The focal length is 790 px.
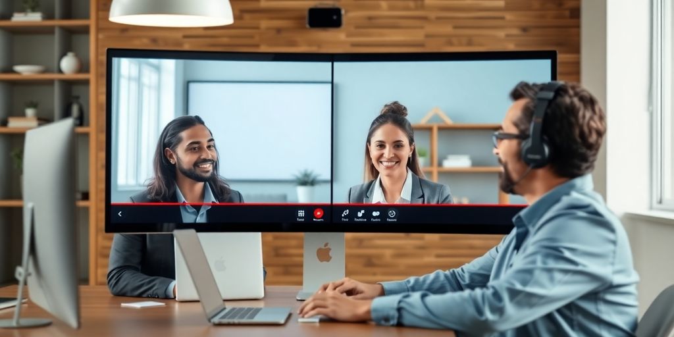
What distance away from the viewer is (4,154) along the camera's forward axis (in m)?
5.95

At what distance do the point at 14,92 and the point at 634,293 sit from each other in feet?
17.8

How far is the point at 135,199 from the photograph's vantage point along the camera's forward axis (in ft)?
7.30

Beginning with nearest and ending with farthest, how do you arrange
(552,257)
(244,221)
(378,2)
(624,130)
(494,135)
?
(552,257), (494,135), (244,221), (624,130), (378,2)

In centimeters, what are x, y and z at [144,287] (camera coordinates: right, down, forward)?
(-56, 34, 227)

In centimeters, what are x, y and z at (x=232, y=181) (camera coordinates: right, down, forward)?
(-30, 4, 222)

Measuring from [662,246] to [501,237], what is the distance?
1.09 meters

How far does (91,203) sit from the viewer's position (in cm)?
542

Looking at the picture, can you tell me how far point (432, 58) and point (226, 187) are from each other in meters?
0.70

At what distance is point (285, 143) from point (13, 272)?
15.1 ft

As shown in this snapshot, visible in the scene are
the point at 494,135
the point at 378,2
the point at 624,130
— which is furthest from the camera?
the point at 378,2

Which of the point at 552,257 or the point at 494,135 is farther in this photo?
the point at 494,135

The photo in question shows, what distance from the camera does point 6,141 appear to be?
5.98 meters

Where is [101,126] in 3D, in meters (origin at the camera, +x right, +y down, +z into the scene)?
(-1.64, -0.29, 5.46)

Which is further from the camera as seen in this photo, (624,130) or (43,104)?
(43,104)

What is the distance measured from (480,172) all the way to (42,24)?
12.4 ft

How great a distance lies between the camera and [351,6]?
5.31 m

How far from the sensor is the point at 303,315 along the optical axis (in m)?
1.83

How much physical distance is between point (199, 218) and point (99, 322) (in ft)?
1.54

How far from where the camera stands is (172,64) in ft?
7.42

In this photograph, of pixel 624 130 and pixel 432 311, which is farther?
pixel 624 130

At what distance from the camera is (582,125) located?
65.9 inches

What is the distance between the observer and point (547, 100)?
1.69m
